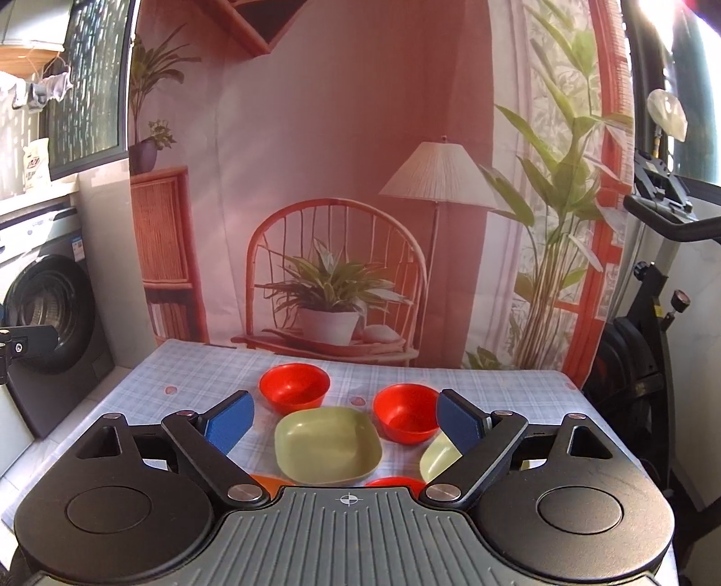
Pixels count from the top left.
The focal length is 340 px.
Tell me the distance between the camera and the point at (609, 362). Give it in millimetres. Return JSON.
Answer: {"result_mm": 754}
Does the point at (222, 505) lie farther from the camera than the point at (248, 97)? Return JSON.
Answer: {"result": false}
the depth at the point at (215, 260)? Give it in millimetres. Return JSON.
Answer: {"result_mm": 755}
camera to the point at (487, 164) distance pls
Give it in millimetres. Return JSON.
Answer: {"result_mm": 587}
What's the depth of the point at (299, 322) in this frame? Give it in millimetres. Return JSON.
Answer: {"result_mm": 799}
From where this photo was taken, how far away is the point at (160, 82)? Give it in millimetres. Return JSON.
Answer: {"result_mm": 571}
